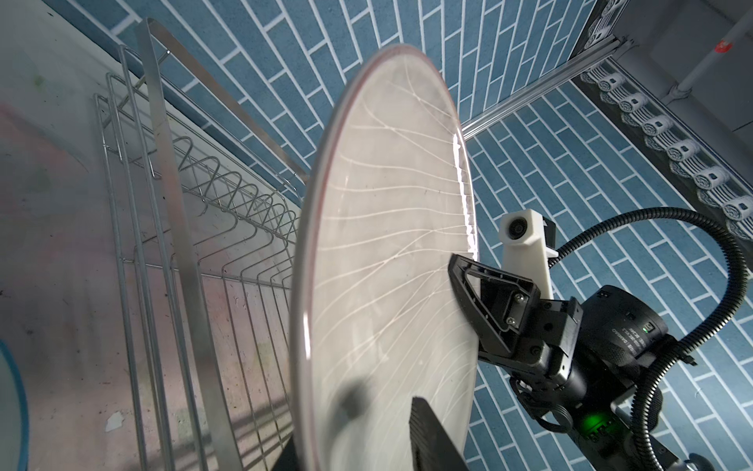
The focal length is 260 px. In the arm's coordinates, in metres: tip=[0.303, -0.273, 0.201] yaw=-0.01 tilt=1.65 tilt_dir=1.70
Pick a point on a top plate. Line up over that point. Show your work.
Top plate: pixel (385, 340)
Going straight down, the gripper lands at: (363, 410)
Gap right in the image: about -0.005 m, after correcting for the viewing angle (in raw pixels, the point is right of the landing spot)
Gap up in the image: about 0.023 m
Image right, in the arm's axes = (cos(yaw), sin(yaw)) = (cos(-0.01), sin(-0.01)) = (1.000, -0.010)
Image up, in the arm's axes = (-sin(yaw), cos(yaw)) = (0.010, 1.000)
Move = gap right * image right + gap up * image up = -0.005 * (1.000, -0.010) + 0.023 * (0.010, 1.000) = (-0.005, 0.023) m
New position = tip + move = (0.303, -0.273) + (-0.005, 0.023) = (0.298, -0.250) m
Length of the move = sqrt((-0.005)^2 + 0.023^2) = 0.024 m
Lined up to begin with (within 0.02 m)? 0.024 >= 0.02, so no
